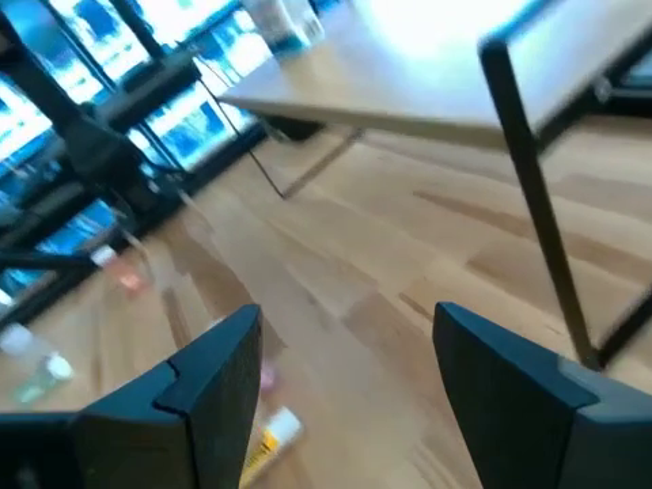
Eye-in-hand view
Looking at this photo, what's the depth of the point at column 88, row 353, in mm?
~511 mm
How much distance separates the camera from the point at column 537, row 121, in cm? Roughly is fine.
~15 cm
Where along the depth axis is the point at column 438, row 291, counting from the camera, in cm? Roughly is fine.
~32 cm
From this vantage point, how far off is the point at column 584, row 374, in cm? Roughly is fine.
~7 cm
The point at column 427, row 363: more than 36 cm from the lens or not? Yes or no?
No
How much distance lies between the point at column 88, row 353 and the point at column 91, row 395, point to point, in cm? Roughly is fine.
~9 cm
